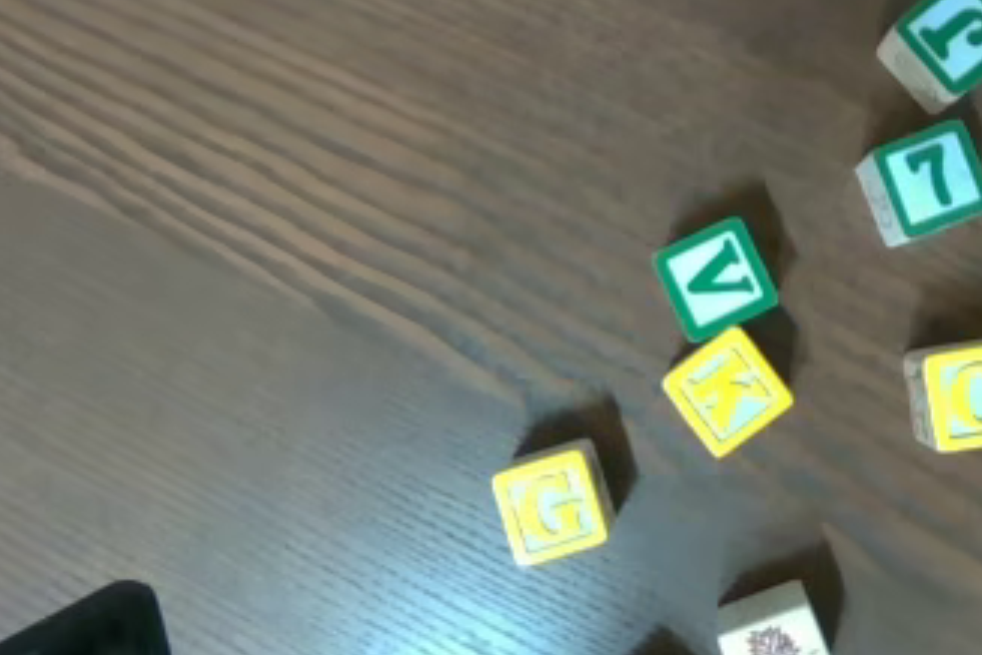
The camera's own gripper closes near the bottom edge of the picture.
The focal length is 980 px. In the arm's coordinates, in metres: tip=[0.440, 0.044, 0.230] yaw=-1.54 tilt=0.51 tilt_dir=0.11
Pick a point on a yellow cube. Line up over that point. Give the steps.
Yellow cube: pixel (731, 398)
Spot straight below the gripper: (653, 430)
Gap right in the image ≈ 0.024 m
Gap up in the image ≈ 0.013 m
Image right, in the arm's axes = (cos(yaw), sin(yaw)) = (cos(-1.54), sin(-1.54)) = (0.031, -1.000)
Image up, in the arm's axes = (-sin(yaw), cos(yaw)) = (1.000, 0.031)
Move = gap right × image right + gap up × image up = 0.024 × (0.031, -1.000) + 0.013 × (1.000, 0.031) = (0.014, -0.024) m
New position = tip + move = (0.440, 0.044) + (0.014, -0.024) = (0.454, 0.020) m
Length of the move = √(0.014² + (-0.024)²) = 0.028 m
Lined up to begin with (within 0.02 m)? 0.028 ≥ 0.02, so no
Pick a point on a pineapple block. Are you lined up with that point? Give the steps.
Pineapple block: pixel (773, 641)
Spot straight below the gripper: (653, 430)
Gap right in the image ≈ 0.038 m
Gap up in the image ≈ -0.061 m
Image right, in the arm's axes = (cos(yaw), sin(yaw)) = (cos(-1.54), sin(-1.54)) = (0.031, -1.000)
Image up, in the arm's axes = (-sin(yaw), cos(yaw)) = (1.000, 0.031)
Move = gap right × image right + gap up × image up = 0.038 × (0.031, -1.000) + (-0.061) × (1.000, 0.031) = (-0.060, -0.040) m
New position = tip + move = (0.440, 0.044) + (-0.060, -0.040) = (0.380, 0.004) m
Length of the move = √((-0.060)² + (-0.040)²) = 0.072 m
Lined up (within 0.02 m)? 0.072 ≥ 0.02, so no
